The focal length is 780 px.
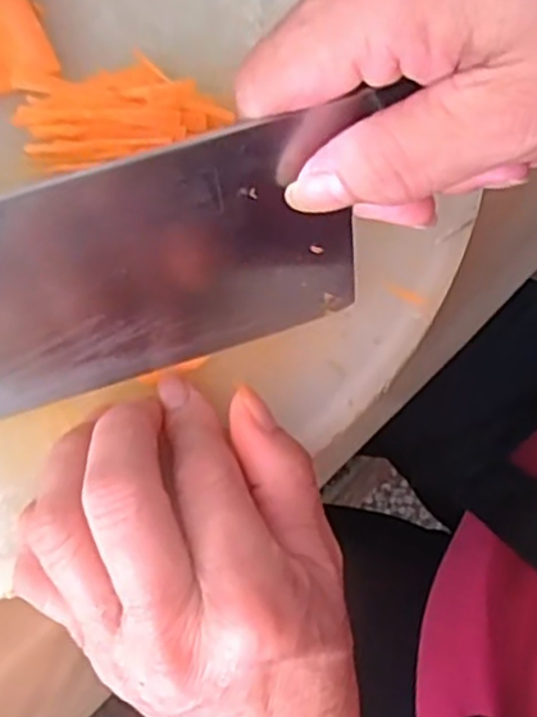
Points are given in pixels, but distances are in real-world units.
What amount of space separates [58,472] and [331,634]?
0.09 meters

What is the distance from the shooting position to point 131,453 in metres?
0.20

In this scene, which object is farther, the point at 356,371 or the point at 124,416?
the point at 356,371

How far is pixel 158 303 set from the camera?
0.800ft

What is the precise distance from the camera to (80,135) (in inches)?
10.74

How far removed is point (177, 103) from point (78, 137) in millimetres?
35

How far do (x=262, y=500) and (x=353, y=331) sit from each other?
0.07 m

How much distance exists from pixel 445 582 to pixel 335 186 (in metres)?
0.24

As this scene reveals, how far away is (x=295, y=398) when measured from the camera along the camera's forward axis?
0.24 meters

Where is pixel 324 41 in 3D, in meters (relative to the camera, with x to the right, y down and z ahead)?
(0.012, -0.062, 0.158)

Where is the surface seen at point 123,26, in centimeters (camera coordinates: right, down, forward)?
(-5.1, -11.9, 29.6)

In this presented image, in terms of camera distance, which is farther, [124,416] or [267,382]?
[267,382]

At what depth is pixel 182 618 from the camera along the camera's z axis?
7.47 inches

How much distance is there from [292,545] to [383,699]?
1.067 feet

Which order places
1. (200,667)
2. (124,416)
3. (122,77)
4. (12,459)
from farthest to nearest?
(122,77), (12,459), (124,416), (200,667)

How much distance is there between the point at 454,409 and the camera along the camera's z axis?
1.587 feet

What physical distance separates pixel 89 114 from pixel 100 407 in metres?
0.10

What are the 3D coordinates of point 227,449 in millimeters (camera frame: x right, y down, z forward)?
(-11, 26, 216)

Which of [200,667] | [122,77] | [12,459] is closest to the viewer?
[200,667]

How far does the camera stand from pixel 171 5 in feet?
0.97

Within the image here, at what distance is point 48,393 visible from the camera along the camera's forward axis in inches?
9.02

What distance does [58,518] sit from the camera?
0.20m

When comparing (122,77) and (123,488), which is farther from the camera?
(122,77)
